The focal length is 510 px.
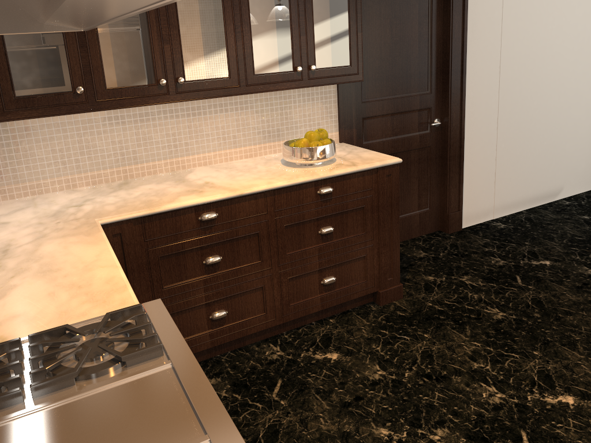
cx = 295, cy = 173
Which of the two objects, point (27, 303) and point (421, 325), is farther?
point (421, 325)

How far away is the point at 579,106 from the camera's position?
15.3 feet

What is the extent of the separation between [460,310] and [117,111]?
7.47ft

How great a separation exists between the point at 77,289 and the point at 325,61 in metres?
1.92

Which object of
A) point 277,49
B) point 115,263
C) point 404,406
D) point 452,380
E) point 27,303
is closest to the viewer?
point 27,303

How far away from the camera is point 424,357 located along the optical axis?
261cm

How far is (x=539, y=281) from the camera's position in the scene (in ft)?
10.8

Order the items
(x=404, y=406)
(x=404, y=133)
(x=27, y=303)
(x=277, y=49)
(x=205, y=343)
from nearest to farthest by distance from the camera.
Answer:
(x=27, y=303), (x=404, y=406), (x=205, y=343), (x=277, y=49), (x=404, y=133)

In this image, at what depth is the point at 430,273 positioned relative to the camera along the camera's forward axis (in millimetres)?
3502

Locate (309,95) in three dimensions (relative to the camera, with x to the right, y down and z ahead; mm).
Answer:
(92, -506, 3308)

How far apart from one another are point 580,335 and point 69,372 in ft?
8.53

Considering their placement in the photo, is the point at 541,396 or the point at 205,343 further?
the point at 205,343

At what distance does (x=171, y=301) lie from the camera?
249 cm

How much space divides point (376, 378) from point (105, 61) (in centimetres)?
200

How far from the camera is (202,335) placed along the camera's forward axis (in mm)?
2608

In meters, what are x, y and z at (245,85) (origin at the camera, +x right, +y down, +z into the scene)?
(-0.27, -0.48, 2.77)

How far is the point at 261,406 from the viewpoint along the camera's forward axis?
2.34 meters

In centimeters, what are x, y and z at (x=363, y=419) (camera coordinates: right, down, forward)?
(30, 107, 222)

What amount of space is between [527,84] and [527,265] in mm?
1606

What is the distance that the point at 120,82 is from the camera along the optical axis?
247 centimetres

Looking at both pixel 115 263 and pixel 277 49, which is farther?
pixel 277 49

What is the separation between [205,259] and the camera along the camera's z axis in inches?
99.8

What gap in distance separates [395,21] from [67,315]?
9.75ft
